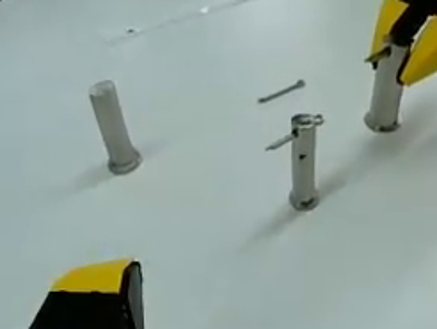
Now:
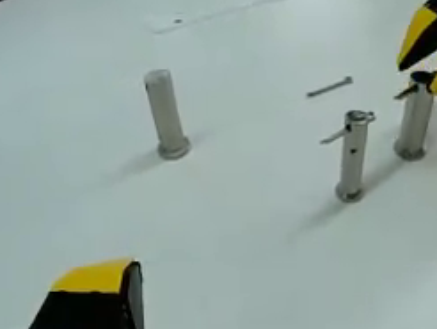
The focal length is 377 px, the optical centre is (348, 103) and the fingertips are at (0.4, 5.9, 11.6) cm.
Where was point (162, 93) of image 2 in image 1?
[107, 105]
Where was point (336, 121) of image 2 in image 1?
[284, 126]
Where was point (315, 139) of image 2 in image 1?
[261, 146]
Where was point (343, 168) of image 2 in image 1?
[294, 174]
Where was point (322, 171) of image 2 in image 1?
[275, 178]
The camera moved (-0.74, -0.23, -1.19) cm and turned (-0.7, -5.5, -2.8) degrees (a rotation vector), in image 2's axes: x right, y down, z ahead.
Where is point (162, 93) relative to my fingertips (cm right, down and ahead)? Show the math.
Match in image 1: (107, 105)
Lens distortion: too large to triangulate
Depth ≈ 23.3 cm
Right of the camera ≈ -12.7 cm
Down from the camera ≈ -0.7 cm
From the fingertips = (right, down, depth) - fingertips = (-12.7, -0.7, 23.3) - (0.4, 5.9, 11.6) = (-13.1, -6.6, 11.7) cm
Between the fingers? no
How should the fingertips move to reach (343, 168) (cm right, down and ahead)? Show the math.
Match in image 1: (294, 174)
Lens distortion: too large to triangulate
Depth ≈ 23.0 cm
Right of the camera = (x - centre x) * depth / focal length = (343 - 348) * 23.0 / 377 = -0.3 cm
Down from the camera = (y - centre y) * depth / focal length = (168 - 103) * 23.0 / 377 = 4.0 cm
From the fingertips = (right, down, depth) - fingertips = (-0.3, 4.0, 23.0) - (0.4, 5.9, 11.6) = (-0.7, -1.9, 11.4) cm
Between the fingers? no
